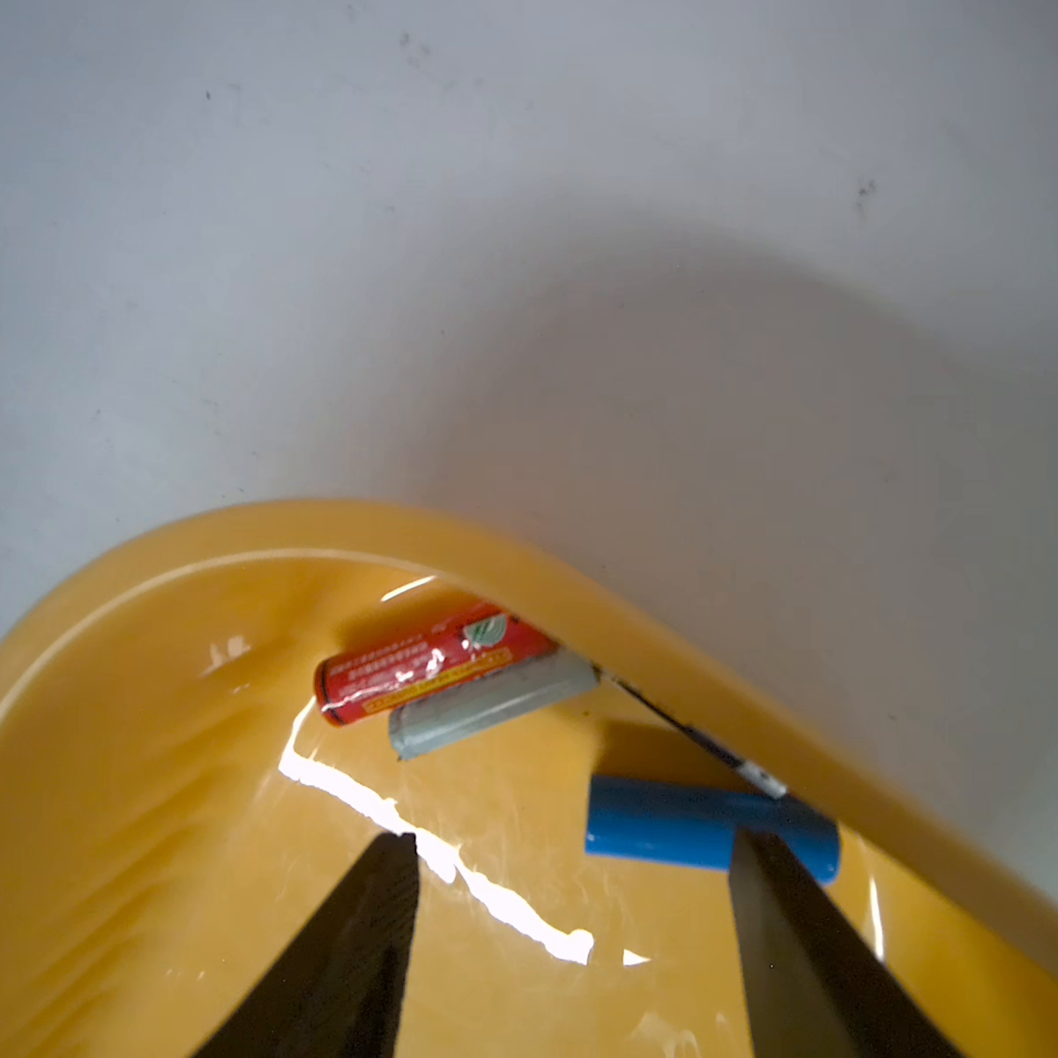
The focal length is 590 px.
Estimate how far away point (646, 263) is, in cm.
11.5
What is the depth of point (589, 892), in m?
0.127
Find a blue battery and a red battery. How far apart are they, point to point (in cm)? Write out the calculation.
Blue battery: pixel (656, 819), depth ≈ 11.6 cm
Red battery: pixel (430, 664), depth ≈ 11.6 cm
Gap across the image ≈ 5.3 cm
Depth gap = 11.6 - 11.6 = 0.0 cm
Distance = √(gap across the image² + depth gap²) = √(5.3² + 0.0²) = 5.3 cm
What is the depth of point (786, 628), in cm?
12.1
